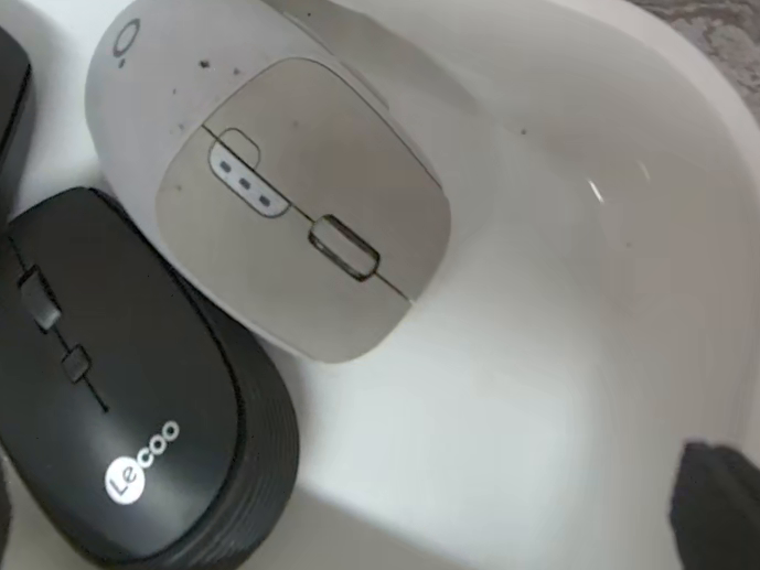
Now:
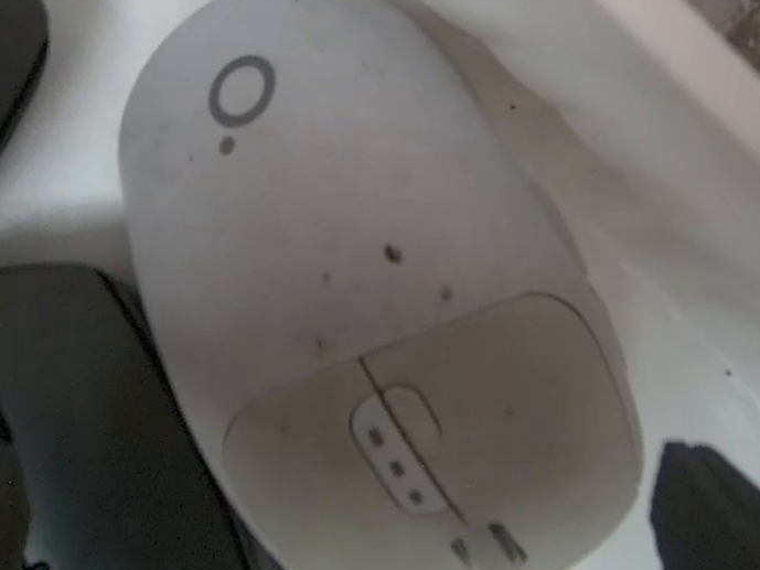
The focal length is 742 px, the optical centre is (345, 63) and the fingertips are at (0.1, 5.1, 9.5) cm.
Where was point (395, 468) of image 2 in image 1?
[243, 183]
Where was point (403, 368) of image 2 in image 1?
[226, 120]
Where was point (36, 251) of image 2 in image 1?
[53, 192]
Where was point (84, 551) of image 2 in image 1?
[101, 334]
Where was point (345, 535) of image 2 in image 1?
[239, 251]
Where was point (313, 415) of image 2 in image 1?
[190, 170]
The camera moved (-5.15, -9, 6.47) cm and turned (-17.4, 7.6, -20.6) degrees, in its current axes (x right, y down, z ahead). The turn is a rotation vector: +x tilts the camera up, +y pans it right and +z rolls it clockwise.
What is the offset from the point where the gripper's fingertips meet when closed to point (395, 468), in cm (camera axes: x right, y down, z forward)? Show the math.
In image 1: (243, 183)
Lens distortion: small
With the camera's turn undone = (243, 183) rotated by (17.4, -7.6, 20.6) degrees = (145, -103)
Shift in y = -103 - 468 = -571 px
Pixels from centre = -103 - 63 = -166 px
Depth = (focal length · move down - pixels from centre · move ahead) / shift = (742 · (-9) - (-166) · 6.47) / (-571) = (-6678 - (-1074.02)) / (-571) = -5603.98 / (-571) = 9.8 cm
Right of the camera ≈ 0.7 cm
Down from the camera ≈ 5.0 cm
Offset = (right, down, depth) - fingertips = (0.7, 5.0, 9.8) - (0.1, 5.1, 9.5) = (0.6, -0.1, 0.3) cm
Would the fingertips close on that exact spot? yes
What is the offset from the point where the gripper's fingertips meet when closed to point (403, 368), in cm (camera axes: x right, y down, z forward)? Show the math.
In image 1: (226, 120)
Lens distortion: small
With the camera's turn undone = (226, 120) rotated by (17.4, -7.6, 20.6) degrees = (147, -173)
Shift in y = -173 - 368 = -541 px
Pixels from centre = -173 - 63 = -236 px
Depth = (focal length · move down - pixels from centre · move ahead) / shift = (742 · (-9) - (-236) · 6.47) / (-541) = (-6678 - (-1526.92)) / (-541) = -5151.08 / (-541) = 9.5 cm
Right of the camera ≈ 0.7 cm
Down from the camera ≈ 3.7 cm
Offset = (right, down, depth) - fingertips = (0.7, 3.7, 9.5) - (0.1, 5.1, 9.5) = (0.6, -1.4, 0.0) cm
Would the fingertips close on that exact spot? maybe
